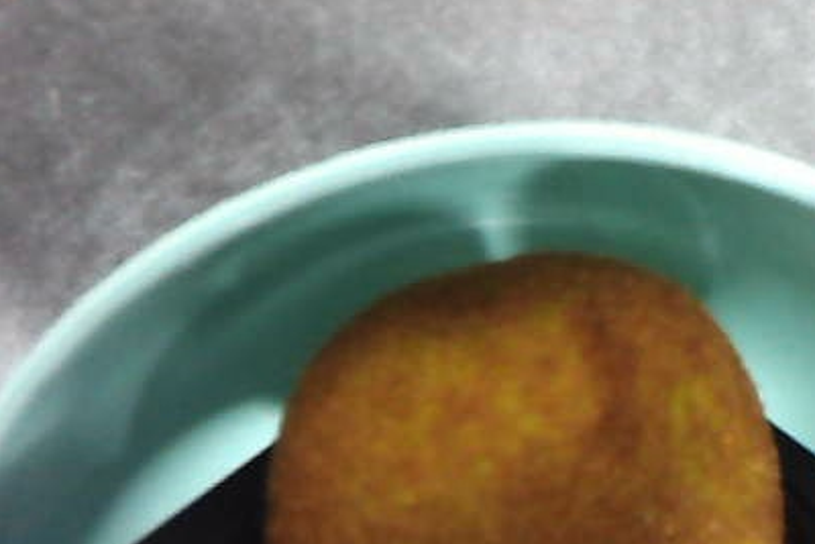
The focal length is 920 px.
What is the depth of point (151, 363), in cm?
10.9
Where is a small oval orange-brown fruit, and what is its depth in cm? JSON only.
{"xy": [524, 487], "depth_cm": 8.0}
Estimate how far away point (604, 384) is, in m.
0.084
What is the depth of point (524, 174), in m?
0.128
